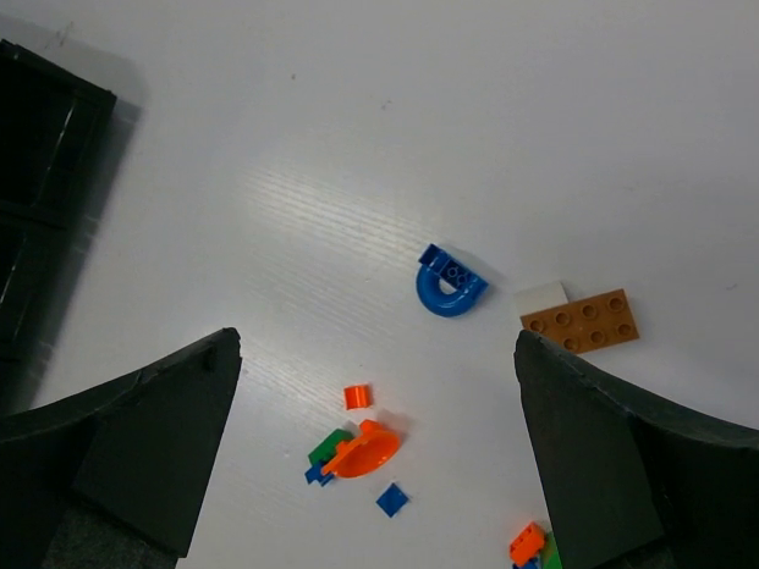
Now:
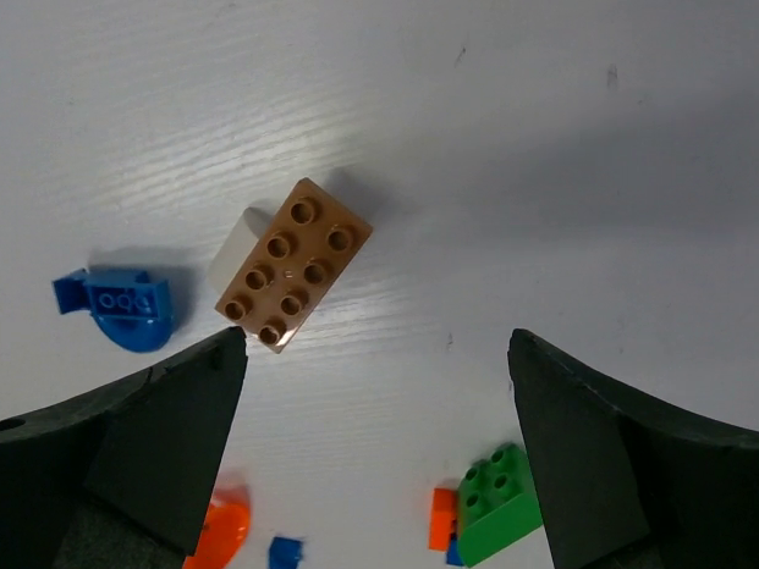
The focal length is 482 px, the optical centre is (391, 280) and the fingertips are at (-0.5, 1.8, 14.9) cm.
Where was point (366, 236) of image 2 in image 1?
[635, 337]
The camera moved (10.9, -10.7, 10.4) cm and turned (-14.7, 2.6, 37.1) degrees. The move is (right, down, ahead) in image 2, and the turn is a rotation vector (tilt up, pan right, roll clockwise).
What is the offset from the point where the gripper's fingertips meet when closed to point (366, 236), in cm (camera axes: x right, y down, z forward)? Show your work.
Same point in image 1: (635, 337)
Lens distortion: small
With the camera's turn undone = (635, 337) rotated by (14.7, -2.6, -37.1) degrees = (565, 65)
Disparity in x = 565 − 366 = 199 px
Pixels from centre = 565 − 391 = 174 px
Depth = (focal length × move right − pixels from centre × move ahead) ÷ disparity = (482 × 10.9 − 174 × 10.4) ÷ 199 = (5253.8 − 1809.6) ÷ 199 = 3444.2 ÷ 199 = 17.3 cm
Right of the camera = (x − centre x) × depth ÷ focal length = (366 − 391) × 17.3 ÷ 482 = -0.9 cm
Down from the camera = (y − centre y) × depth ÷ focal length = (236 − 280) × 17.3 ÷ 482 = -1.6 cm
Offset = (right, down, depth) − fingertips = (-0.9, -1.6, 17.3) − (-0.5, 1.8, 14.9) = (-0.4, -3.4, 2.4) cm
If I closed now, would that point be between the fingertips? no
